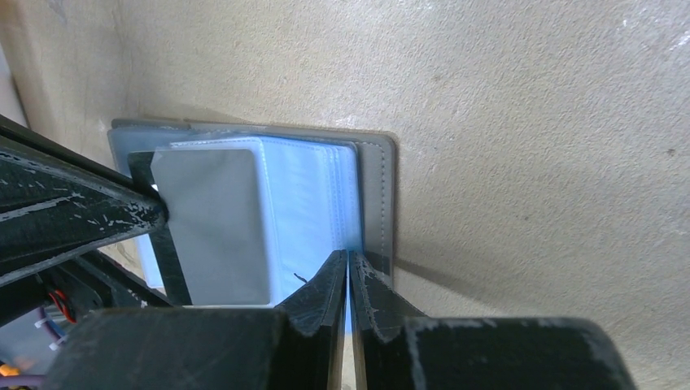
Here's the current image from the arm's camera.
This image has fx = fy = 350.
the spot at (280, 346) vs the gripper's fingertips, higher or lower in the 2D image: lower
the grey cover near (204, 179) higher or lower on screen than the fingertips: higher
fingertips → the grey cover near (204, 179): 74 millimetres
